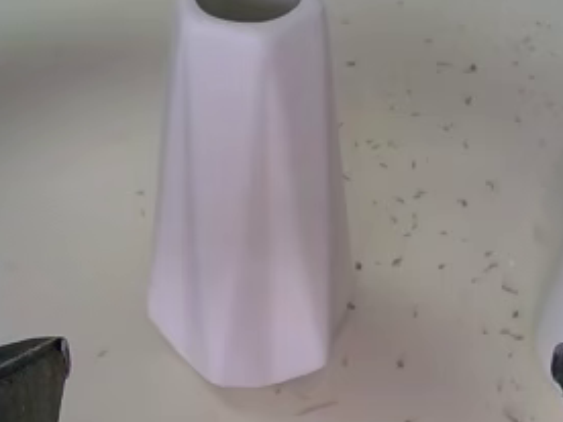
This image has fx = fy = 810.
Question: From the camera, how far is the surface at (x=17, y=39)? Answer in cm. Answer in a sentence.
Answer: The estimated depth of the surface at (x=17, y=39) from the camera is 47.0 cm.

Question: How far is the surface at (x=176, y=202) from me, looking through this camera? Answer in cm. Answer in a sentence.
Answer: The range from the camera to the surface at (x=176, y=202) is 26.0 cm.

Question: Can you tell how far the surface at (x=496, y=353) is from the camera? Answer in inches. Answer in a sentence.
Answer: The distance from the camera to the surface at (x=496, y=353) is 12.8 in.

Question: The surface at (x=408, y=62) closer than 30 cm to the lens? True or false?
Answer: False

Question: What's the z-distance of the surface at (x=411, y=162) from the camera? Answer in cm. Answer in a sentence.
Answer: The depth of the surface at (x=411, y=162) is 40.6 cm.

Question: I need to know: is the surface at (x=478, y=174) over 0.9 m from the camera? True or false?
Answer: False

